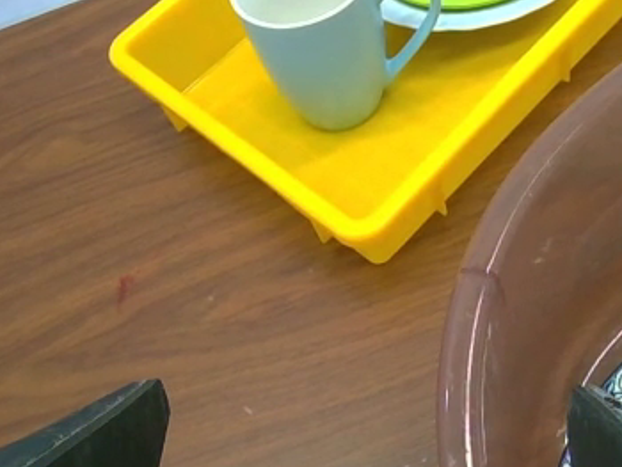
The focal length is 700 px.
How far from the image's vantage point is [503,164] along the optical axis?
0.432 m

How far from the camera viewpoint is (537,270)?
0.260 m

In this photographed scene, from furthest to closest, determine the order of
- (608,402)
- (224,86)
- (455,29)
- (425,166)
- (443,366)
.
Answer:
(224,86)
(455,29)
(425,166)
(443,366)
(608,402)

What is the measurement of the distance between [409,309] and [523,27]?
0.222m

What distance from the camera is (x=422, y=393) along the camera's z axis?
37.2 centimetres

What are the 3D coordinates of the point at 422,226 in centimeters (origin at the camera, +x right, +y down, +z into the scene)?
(6.9, -0.4, 42.4)

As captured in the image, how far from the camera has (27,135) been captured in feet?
1.835

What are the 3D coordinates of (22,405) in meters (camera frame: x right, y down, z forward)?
(-0.175, 0.106, 0.439)

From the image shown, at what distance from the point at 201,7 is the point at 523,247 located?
347 millimetres

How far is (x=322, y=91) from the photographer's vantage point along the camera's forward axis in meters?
0.435

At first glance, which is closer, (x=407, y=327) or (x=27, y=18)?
(x=407, y=327)

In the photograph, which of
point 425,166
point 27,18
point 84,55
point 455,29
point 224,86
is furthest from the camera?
point 27,18

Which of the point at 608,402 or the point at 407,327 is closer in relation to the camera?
the point at 608,402

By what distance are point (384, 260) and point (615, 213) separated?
0.148 meters

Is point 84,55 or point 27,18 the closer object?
point 84,55

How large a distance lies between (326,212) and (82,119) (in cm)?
26.4

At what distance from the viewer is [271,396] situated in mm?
396

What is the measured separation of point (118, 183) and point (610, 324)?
344 millimetres

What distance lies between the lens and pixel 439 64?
1.581 feet

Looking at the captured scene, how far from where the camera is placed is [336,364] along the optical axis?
1.294 feet

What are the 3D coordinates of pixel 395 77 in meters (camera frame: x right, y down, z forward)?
(0.056, -0.102, 0.460)

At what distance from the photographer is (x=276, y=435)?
0.383 m

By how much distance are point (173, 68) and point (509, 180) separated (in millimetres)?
335
